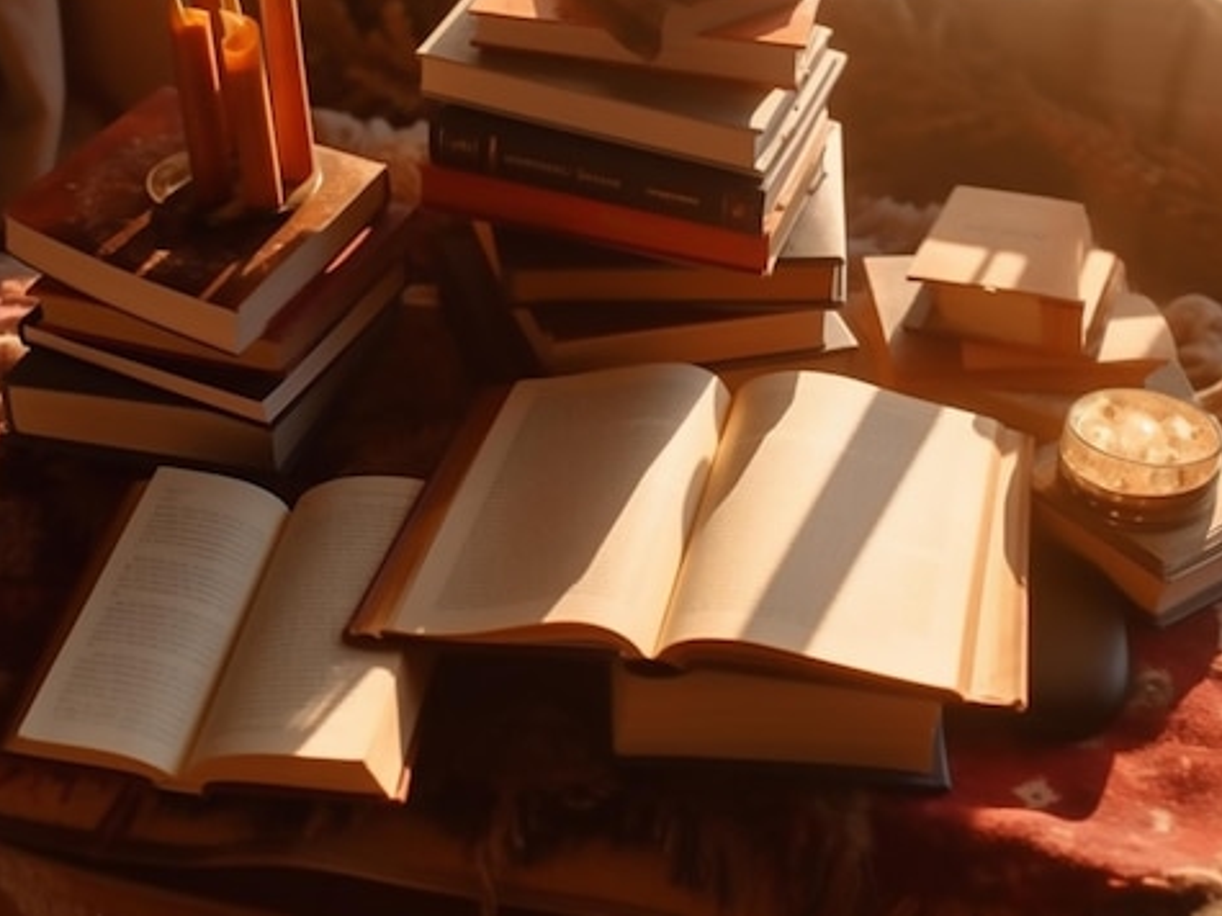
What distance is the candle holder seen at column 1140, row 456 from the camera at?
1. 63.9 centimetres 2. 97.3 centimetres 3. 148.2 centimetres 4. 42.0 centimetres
3
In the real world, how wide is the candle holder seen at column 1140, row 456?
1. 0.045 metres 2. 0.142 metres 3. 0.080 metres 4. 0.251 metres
3
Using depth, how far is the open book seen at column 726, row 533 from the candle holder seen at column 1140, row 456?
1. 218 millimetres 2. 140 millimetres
1
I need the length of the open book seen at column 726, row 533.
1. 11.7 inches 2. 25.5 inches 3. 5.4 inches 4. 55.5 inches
1
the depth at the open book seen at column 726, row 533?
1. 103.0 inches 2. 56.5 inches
2
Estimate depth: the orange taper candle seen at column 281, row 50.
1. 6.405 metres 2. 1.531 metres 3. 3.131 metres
2
